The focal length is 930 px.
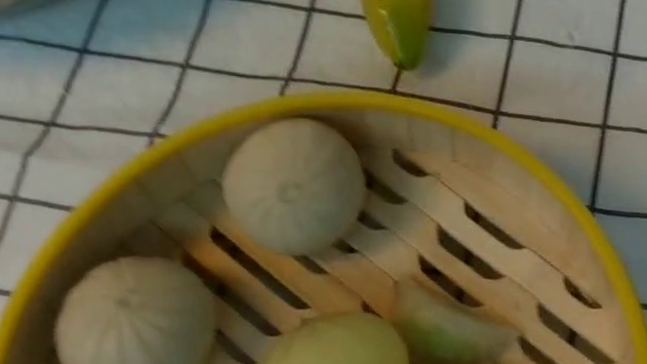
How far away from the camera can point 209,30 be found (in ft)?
1.44

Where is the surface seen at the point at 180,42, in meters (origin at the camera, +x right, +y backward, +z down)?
(-0.064, -0.438, -0.063)

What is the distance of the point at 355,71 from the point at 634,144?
0.13m

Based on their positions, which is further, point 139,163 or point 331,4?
point 331,4

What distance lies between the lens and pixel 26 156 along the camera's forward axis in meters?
0.42

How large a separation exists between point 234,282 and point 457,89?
13.0 centimetres

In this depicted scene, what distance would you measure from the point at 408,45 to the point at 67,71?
6.10 inches

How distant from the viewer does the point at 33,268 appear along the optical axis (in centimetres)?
33.6

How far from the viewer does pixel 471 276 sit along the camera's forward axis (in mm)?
347

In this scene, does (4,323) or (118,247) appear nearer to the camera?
(4,323)

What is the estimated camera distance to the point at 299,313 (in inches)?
13.74

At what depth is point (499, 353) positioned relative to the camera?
329 mm

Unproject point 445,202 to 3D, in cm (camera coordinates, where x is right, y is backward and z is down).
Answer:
(4.7, -35.9, 0.8)

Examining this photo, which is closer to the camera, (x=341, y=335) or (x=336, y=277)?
(x=341, y=335)

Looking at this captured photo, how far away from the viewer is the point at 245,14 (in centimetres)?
44.0

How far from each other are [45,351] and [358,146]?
13.4 centimetres

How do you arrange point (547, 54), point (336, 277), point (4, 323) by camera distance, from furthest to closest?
point (547, 54)
point (336, 277)
point (4, 323)

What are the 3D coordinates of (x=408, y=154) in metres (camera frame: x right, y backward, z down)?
(0.033, -0.367, -0.011)

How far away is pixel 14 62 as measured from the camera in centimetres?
44.6

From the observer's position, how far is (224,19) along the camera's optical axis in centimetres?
44.0

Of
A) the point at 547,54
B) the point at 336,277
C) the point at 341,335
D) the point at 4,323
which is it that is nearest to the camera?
the point at 341,335

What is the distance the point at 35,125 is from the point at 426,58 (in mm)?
173

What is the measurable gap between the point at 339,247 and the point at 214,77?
0.11m
